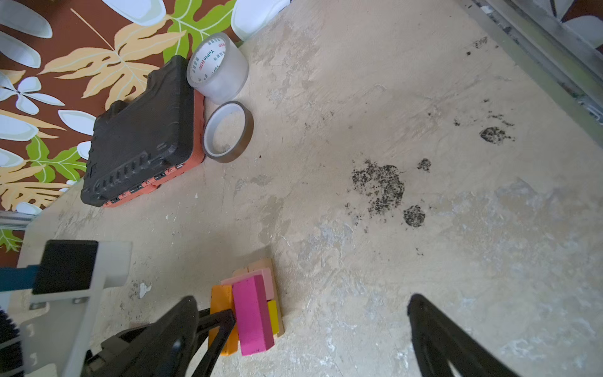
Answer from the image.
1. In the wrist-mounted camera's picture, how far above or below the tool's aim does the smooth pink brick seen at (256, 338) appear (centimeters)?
down by 11.4
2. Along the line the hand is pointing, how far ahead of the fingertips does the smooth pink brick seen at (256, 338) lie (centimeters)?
5.3
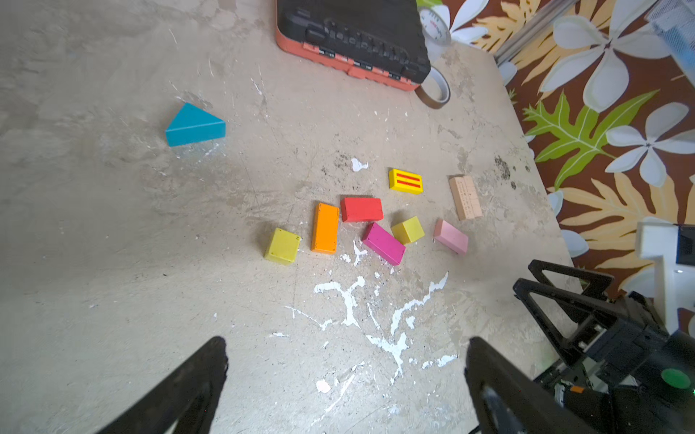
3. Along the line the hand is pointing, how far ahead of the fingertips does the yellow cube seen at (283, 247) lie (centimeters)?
16.0
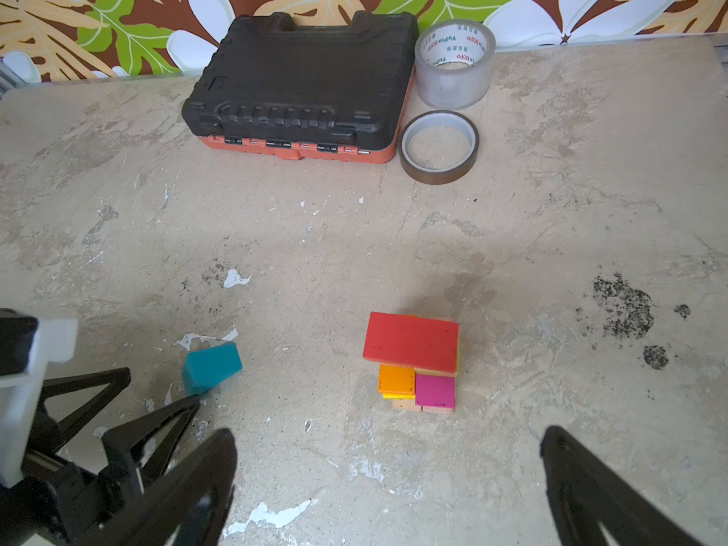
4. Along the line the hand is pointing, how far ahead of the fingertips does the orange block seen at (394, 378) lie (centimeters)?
11.5
